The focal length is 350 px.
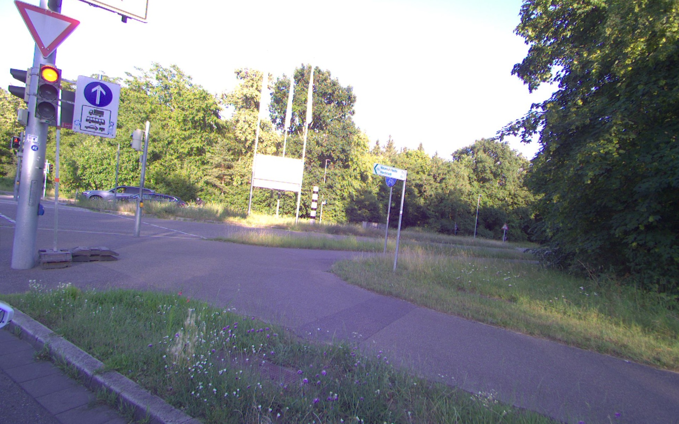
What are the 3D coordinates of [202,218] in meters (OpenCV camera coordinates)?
(-7.99, -0.19, 20.20)

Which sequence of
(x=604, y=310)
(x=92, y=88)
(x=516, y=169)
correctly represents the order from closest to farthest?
(x=92, y=88), (x=604, y=310), (x=516, y=169)

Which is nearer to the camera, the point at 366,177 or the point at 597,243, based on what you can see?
the point at 597,243

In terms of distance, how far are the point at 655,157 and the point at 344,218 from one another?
44091 mm

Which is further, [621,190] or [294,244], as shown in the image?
[294,244]

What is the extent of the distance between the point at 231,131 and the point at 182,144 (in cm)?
715

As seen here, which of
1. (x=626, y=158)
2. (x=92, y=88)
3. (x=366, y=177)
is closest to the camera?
(x=92, y=88)

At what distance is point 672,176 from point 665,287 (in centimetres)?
282

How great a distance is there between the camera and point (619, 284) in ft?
28.9

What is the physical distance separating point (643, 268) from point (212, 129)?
52111mm

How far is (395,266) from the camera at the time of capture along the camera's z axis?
949 centimetres

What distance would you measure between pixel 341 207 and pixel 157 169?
77.0 ft

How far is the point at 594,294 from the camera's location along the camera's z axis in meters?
7.68

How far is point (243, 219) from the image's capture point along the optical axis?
22074mm

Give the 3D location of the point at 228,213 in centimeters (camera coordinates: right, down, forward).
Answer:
(-728, -50, 2255)

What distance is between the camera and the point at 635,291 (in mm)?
7695

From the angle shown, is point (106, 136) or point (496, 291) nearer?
point (106, 136)

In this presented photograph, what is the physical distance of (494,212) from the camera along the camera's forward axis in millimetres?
69593

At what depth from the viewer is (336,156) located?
51.3 m

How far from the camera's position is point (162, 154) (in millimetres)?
42476

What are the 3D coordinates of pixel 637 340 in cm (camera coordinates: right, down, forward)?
(439, 170, 517)

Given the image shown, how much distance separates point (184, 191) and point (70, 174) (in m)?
11.9

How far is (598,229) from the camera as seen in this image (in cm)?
939
